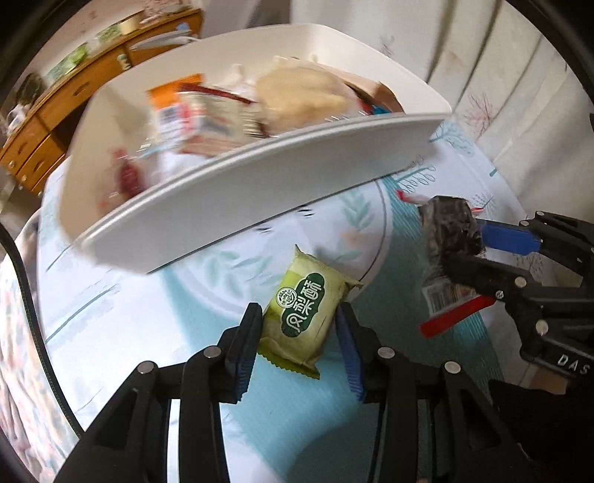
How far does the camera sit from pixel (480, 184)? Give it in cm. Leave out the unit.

21.0

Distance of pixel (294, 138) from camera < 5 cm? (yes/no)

No.

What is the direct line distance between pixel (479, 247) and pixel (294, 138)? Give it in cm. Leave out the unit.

12.5

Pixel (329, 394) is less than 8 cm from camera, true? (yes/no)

No.

